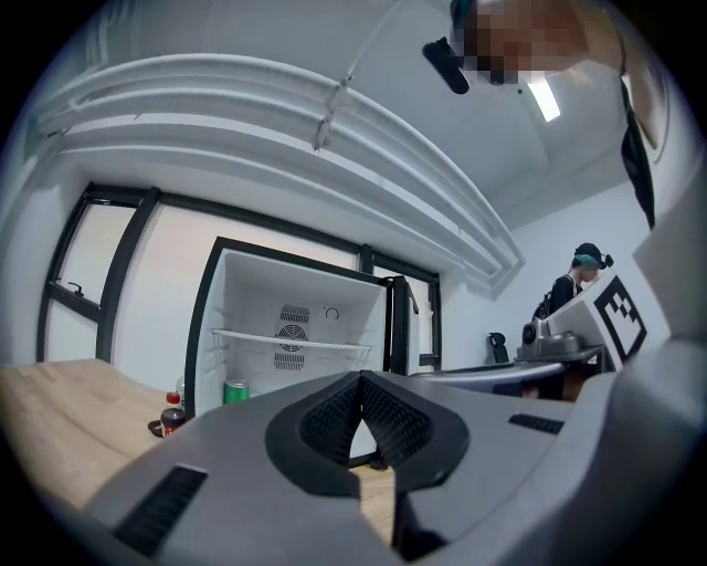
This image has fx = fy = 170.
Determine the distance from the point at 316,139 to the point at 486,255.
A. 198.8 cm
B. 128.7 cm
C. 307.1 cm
A
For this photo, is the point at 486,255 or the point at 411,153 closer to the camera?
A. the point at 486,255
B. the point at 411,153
B
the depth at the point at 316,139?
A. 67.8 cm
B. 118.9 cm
A
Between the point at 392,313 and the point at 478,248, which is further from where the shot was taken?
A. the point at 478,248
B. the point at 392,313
A
